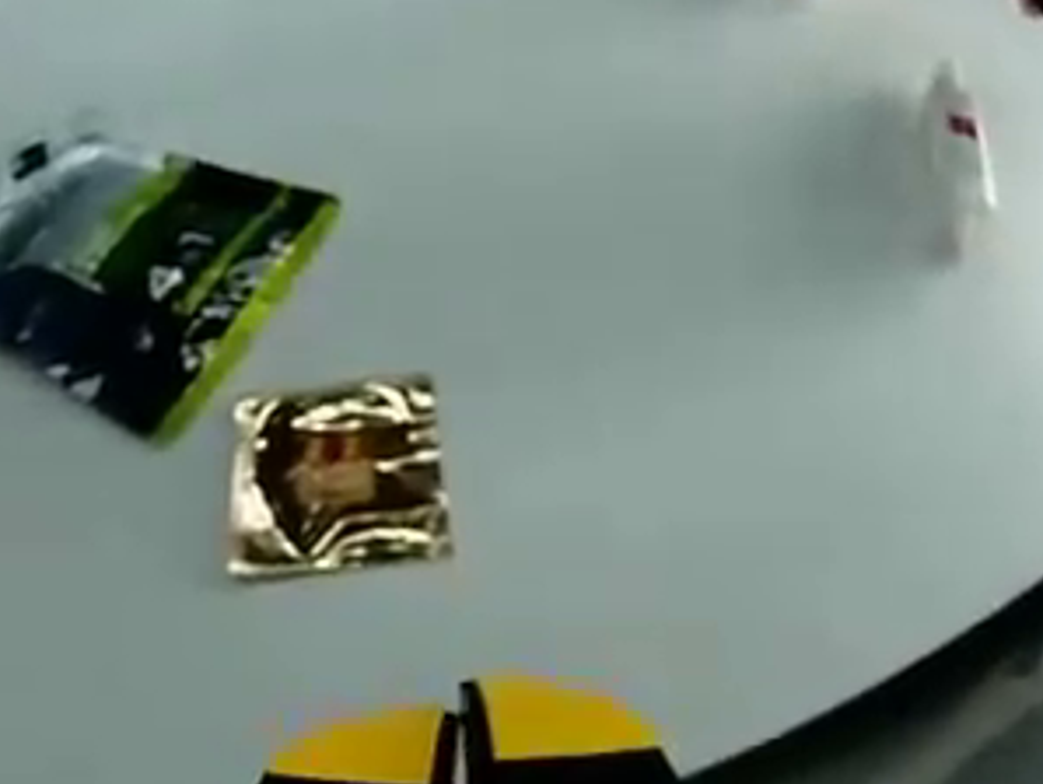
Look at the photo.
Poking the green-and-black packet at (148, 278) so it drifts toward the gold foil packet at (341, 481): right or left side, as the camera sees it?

Left.

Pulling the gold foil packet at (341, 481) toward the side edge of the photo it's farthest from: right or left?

Right.

